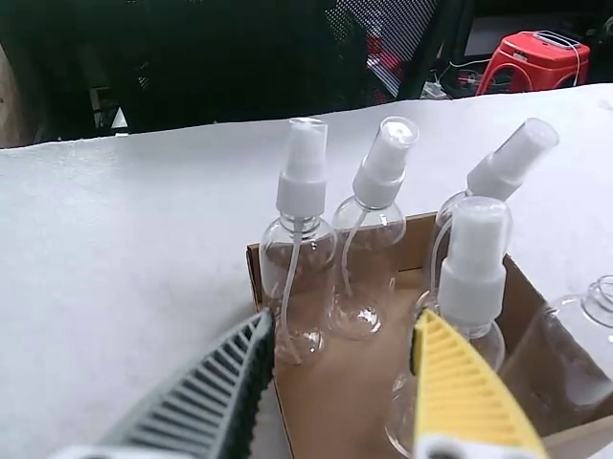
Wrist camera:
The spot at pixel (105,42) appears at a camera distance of 52.6 centimetres.
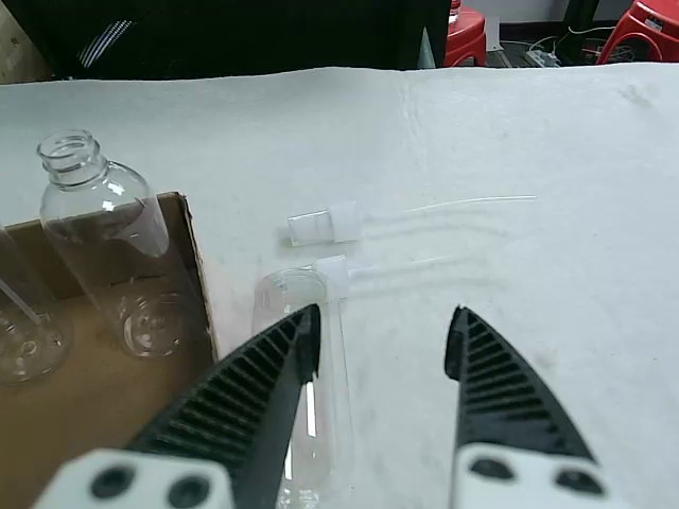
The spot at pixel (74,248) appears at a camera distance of 17.0 centimetres.
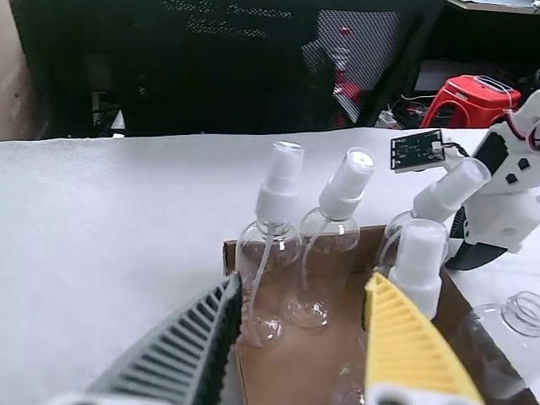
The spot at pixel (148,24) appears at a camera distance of 50.0 centimetres.
